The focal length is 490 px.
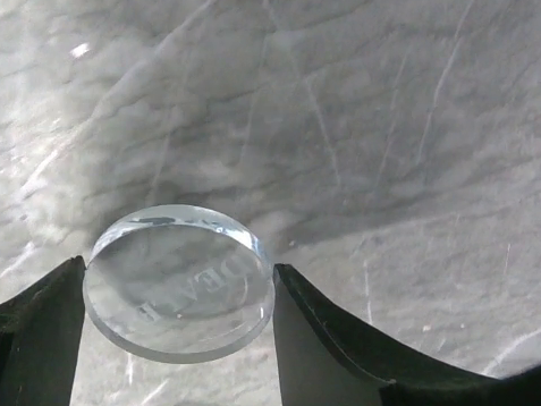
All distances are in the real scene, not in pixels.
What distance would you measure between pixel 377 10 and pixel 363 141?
0.035 m

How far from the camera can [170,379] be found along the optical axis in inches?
7.61

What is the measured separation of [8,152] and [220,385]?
123mm

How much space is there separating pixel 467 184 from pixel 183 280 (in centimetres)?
9.0

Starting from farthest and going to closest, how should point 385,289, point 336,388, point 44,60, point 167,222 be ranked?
point 385,289, point 167,222, point 44,60, point 336,388

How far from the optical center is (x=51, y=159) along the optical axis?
13.5cm

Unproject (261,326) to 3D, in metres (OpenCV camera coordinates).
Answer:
(-0.004, 0.041, 0.164)

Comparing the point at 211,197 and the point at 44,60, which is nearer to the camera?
the point at 44,60

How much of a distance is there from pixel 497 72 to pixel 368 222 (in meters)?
0.054

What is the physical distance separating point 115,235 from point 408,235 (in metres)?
0.093

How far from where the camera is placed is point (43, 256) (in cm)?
15.3

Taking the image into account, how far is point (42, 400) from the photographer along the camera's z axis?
0.316ft

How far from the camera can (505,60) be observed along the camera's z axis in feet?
0.449

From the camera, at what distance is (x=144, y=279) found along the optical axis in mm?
146

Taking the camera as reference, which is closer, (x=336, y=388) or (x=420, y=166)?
(x=336, y=388)

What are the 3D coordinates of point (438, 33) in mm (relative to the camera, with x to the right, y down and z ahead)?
(41, -42, 130)

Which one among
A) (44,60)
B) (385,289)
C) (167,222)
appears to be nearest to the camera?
(44,60)

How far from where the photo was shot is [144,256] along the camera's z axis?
14.2 cm

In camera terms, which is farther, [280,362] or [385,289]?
[385,289]

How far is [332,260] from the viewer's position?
168 mm

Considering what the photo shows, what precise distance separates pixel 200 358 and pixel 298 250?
0.167 ft

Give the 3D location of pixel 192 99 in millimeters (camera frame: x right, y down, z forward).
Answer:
(-21, -28, 131)

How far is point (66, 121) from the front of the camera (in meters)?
0.129
